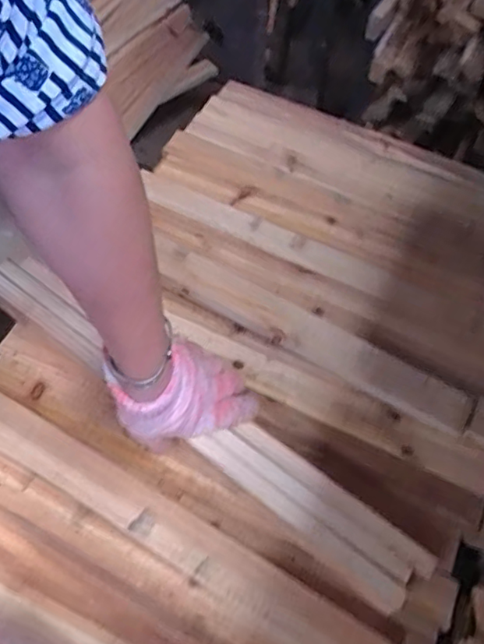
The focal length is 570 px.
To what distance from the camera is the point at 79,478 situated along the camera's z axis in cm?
54.0

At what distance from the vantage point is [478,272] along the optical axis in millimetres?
698

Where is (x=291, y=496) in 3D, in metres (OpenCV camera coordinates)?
(0.045, 0.157, 0.523)

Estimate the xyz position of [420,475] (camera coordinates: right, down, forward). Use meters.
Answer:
(0.180, 0.154, 0.580)

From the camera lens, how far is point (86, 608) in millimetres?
499

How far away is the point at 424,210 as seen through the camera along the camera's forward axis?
0.75 meters

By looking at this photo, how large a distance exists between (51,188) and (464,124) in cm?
106.1

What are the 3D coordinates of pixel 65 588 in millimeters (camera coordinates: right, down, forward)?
(-153, 230, 507)

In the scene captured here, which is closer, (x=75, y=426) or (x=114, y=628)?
(x=114, y=628)

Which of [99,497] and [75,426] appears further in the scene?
[75,426]

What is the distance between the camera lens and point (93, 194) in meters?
0.32

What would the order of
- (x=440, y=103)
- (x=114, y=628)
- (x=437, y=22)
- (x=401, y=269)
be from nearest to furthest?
1. (x=114, y=628)
2. (x=401, y=269)
3. (x=437, y=22)
4. (x=440, y=103)

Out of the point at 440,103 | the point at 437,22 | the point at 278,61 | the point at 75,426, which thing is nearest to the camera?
the point at 75,426

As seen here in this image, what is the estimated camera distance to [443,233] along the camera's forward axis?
0.73 metres

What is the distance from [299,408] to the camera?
1.991 ft

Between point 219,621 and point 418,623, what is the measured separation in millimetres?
173

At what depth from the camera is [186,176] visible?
2.477 feet

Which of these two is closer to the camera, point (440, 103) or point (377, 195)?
point (377, 195)

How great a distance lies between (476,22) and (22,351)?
2.896ft

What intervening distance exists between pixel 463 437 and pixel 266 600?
25.2 centimetres

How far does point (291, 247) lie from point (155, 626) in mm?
433

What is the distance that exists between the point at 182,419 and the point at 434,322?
1.085ft

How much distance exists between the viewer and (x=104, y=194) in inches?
12.88
